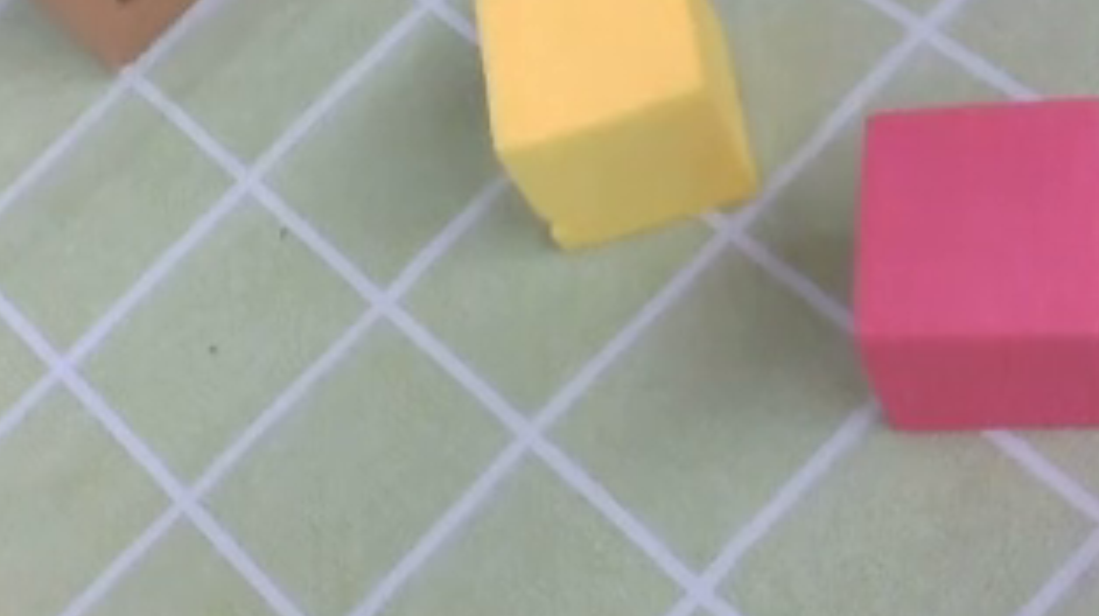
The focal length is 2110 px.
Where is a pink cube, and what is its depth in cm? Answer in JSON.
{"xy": [988, 281], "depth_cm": 29.3}
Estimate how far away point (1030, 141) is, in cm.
30.0
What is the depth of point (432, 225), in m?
0.372
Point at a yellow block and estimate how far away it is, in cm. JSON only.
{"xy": [621, 141], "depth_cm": 33.4}
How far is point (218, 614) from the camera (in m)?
0.349
